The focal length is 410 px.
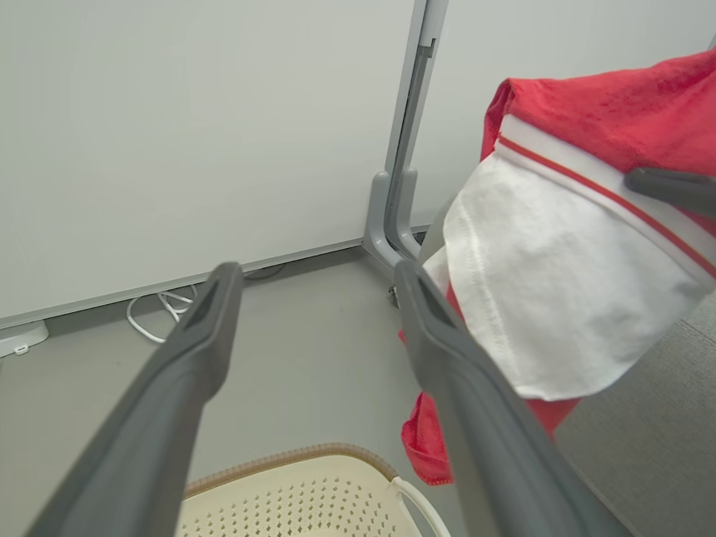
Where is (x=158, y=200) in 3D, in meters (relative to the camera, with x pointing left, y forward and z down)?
(0.327, 0.642, -0.112)

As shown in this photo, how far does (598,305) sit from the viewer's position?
0.615 ft

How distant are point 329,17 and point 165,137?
0.32m

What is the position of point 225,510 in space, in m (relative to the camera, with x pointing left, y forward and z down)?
(0.136, 0.419, 0.250)

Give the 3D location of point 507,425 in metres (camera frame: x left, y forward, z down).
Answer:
(-0.022, 0.061, 0.023)

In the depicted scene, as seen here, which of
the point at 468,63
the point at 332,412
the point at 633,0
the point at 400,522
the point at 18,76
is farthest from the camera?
the point at 633,0

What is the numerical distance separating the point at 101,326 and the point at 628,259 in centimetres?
81.3

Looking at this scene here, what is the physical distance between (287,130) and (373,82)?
18.7cm

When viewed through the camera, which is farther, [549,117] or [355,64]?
[355,64]

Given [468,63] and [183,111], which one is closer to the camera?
[183,111]

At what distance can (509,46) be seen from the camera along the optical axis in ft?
2.79

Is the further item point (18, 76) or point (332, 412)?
point (332, 412)

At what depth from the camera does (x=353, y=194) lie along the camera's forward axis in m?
0.86

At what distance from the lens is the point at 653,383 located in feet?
1.32

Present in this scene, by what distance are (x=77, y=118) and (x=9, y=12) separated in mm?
138

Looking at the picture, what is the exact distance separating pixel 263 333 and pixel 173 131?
0.39 m

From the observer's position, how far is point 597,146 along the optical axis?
190mm

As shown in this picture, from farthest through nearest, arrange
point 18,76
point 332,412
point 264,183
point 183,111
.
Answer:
point 264,183 → point 332,412 → point 183,111 → point 18,76

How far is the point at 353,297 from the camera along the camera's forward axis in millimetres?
894

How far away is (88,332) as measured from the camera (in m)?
0.71

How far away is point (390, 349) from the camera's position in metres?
0.79

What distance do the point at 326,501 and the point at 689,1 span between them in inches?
58.57

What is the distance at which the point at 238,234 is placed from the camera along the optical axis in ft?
2.50
